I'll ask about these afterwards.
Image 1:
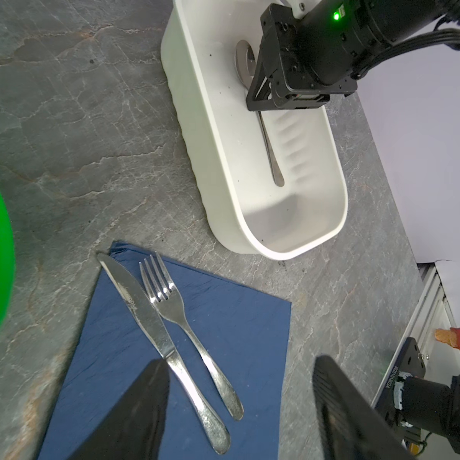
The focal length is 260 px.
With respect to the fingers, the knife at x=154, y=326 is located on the left.
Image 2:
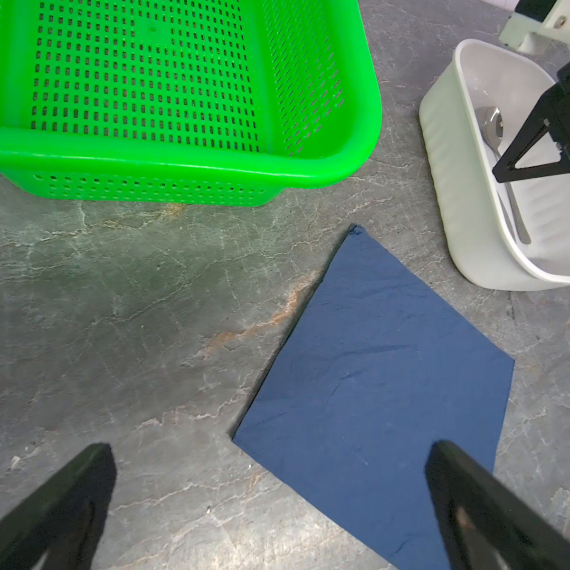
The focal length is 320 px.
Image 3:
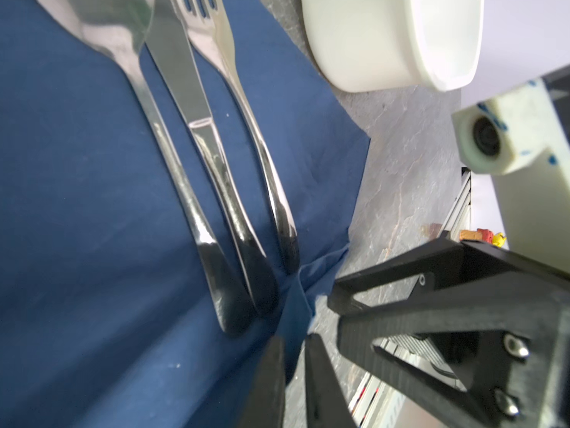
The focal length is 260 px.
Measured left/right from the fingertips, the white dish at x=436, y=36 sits 5.0 inches to the right.
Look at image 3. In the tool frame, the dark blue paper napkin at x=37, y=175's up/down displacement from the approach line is 2.4 inches up.
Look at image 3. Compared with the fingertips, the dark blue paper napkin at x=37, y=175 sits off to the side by 2.8 inches to the left.
